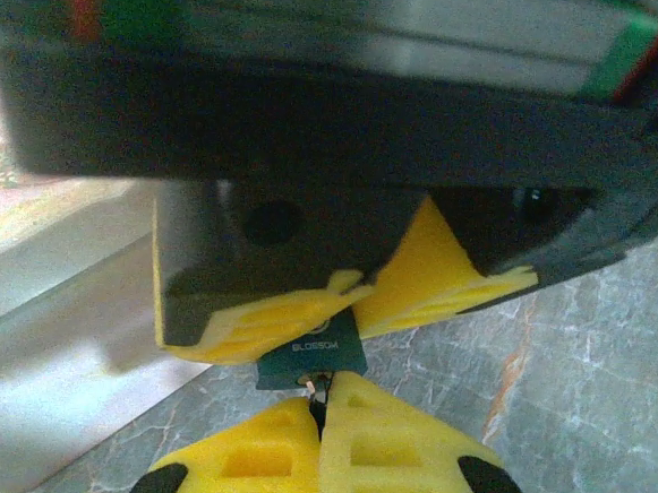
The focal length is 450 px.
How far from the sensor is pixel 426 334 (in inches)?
5.97

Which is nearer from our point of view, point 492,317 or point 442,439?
point 442,439

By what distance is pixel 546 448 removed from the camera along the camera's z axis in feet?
0.41

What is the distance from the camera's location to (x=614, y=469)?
11.8 cm

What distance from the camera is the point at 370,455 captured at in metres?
0.07

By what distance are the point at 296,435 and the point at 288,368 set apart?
0.069ft

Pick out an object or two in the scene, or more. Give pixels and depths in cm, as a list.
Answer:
- desk (596,401): 12.9 cm

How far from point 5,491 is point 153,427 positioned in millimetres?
52

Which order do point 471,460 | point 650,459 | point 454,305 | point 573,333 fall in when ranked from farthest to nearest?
point 573,333, point 650,459, point 454,305, point 471,460

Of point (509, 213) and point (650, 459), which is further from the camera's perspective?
point (650, 459)

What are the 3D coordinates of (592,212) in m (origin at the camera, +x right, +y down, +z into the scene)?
(0.031, -0.004, 0.053)

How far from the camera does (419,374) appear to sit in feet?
0.47

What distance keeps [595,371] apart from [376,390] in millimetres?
86

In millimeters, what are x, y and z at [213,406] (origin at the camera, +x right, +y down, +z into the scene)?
(-39, 55, 151)

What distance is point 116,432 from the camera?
152mm

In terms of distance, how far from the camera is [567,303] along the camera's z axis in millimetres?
148

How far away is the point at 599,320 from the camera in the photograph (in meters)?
0.14

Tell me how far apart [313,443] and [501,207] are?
0.149 ft
